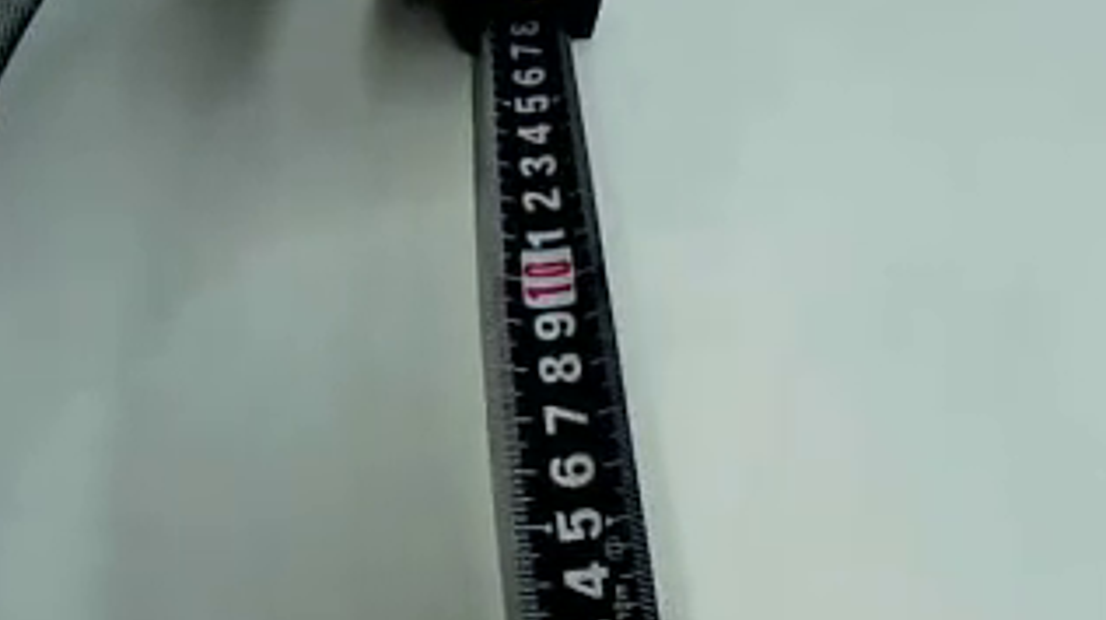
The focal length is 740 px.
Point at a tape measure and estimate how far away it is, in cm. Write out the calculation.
Position in the image: (565, 481)
Endpoints: (496, 436), (627, 416)
Apparent span = √((627 - 496)² + (436 - 416)²) = 133 px
True span ≈ 2.3 cm
Distance from the camera = focal length × true span / apparent span = 740 × 2.3 / 133 = 12.8 cm
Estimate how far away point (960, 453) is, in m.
0.146
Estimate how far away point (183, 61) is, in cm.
19.1
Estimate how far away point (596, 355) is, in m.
0.134
